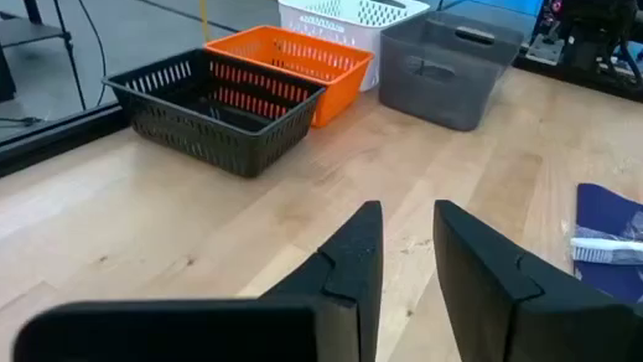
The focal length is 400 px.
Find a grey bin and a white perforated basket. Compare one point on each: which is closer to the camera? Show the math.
Grey bin: at (460, 63), depth ≈ 40.6 cm
White perforated basket: at (331, 21), depth ≈ 45.8 cm
Comparison: 40.6 < 45.8
Closer to the camera: grey bin
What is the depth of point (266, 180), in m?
0.327
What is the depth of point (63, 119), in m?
0.328
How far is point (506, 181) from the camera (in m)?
0.372
